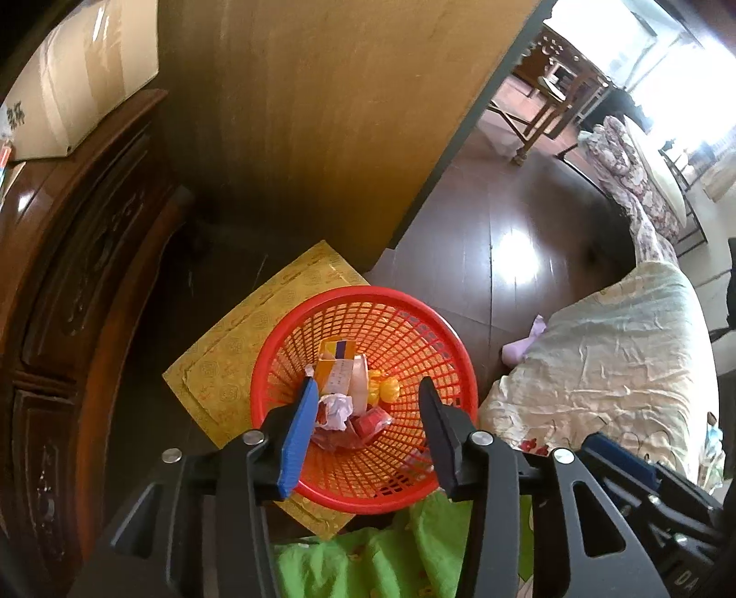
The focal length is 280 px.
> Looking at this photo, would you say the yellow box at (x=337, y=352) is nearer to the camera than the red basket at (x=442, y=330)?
No.
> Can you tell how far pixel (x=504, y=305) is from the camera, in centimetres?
About 76.9 cm.
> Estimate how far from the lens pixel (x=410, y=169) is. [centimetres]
Depth: 39.2 cm.
